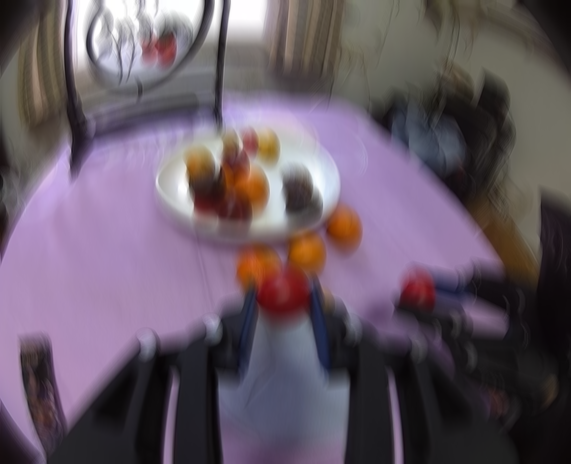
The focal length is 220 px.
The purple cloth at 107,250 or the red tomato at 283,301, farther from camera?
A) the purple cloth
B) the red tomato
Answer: A
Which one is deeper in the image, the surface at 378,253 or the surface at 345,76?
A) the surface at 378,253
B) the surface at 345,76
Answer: B
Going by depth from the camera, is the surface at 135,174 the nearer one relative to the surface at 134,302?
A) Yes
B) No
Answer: B
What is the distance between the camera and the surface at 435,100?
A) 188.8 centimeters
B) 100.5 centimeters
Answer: B
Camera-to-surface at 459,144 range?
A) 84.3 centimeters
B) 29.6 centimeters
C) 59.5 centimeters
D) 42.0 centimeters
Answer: A
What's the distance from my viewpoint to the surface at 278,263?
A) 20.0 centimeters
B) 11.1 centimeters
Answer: A
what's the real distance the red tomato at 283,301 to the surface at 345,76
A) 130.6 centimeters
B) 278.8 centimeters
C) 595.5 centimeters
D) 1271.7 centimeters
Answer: A
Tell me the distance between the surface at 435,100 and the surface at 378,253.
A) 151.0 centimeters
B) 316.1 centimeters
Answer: A
